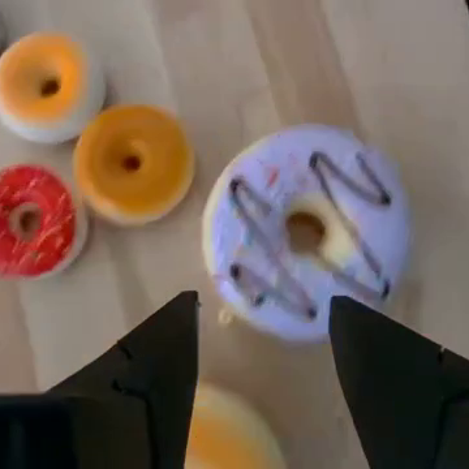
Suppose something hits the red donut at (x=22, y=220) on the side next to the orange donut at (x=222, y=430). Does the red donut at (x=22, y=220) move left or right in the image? left
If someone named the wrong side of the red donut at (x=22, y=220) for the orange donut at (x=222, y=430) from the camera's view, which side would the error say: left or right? left
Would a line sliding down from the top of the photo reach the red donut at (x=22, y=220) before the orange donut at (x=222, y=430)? yes
